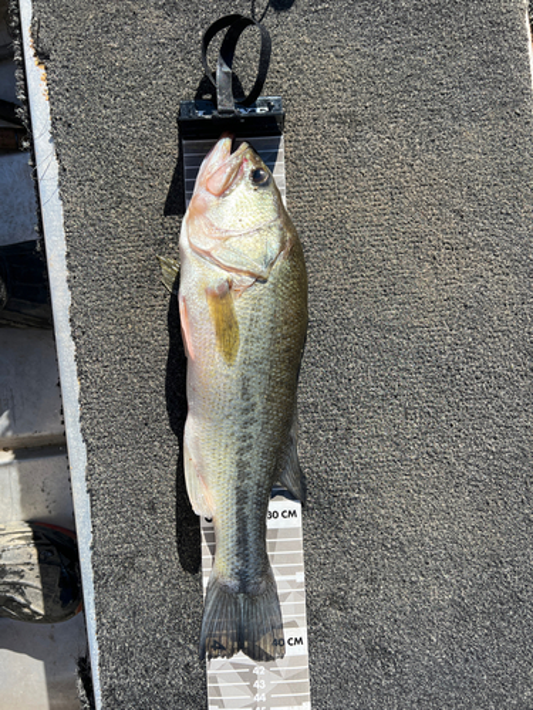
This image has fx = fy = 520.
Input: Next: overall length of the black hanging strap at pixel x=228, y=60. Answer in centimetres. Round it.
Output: It's about 8 cm long.
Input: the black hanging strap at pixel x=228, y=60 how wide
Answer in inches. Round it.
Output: It measures about 2 in.
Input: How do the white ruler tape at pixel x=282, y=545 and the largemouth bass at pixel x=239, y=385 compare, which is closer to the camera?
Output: Going with the largemouth bass.
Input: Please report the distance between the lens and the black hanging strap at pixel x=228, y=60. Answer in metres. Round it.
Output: 0.41 m, roughly.
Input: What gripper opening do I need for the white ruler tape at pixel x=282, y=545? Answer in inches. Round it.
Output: Around 3 in across.
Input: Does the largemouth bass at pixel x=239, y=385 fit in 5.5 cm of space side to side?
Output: no
